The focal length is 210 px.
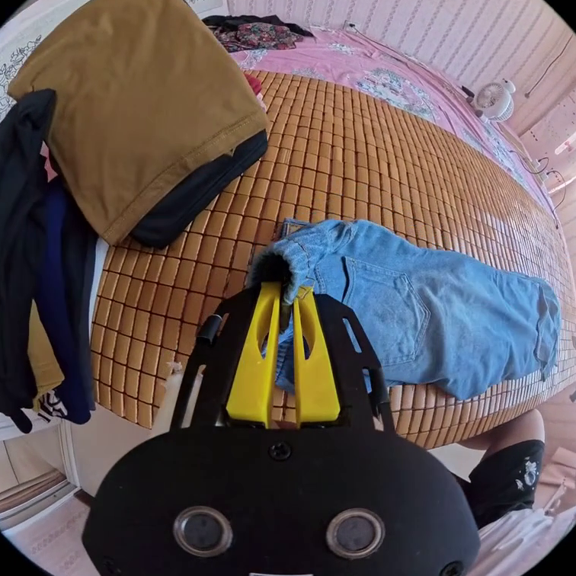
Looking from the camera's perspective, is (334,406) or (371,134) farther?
(371,134)

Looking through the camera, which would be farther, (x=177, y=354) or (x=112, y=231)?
(x=177, y=354)

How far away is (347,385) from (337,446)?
0.024m

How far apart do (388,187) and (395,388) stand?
0.373 metres

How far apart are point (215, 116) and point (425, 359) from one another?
443 mm

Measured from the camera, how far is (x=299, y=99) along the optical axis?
42.5 cm

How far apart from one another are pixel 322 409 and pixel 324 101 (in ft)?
2.159

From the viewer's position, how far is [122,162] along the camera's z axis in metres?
0.167

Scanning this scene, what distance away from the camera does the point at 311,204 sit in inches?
13.58

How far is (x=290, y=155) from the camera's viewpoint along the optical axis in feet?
1.211

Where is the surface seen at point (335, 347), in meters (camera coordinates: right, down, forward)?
(0.019, 0.024, 0.083)

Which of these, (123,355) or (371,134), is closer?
(123,355)

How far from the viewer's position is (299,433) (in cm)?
5.1

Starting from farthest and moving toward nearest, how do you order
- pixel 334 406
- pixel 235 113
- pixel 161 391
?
pixel 161 391
pixel 235 113
pixel 334 406

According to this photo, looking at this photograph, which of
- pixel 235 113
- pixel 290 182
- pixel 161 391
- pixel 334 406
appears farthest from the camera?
pixel 290 182

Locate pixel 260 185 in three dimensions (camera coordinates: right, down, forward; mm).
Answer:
(-48, -177, 344)

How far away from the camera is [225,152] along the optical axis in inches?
8.48

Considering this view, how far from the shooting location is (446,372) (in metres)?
0.276

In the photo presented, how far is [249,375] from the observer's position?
7.2 centimetres

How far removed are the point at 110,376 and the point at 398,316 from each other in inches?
17.89

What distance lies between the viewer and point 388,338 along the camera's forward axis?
29.4cm

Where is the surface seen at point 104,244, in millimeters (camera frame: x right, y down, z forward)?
(-301, -68, 270)

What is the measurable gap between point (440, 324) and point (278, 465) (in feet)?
1.170
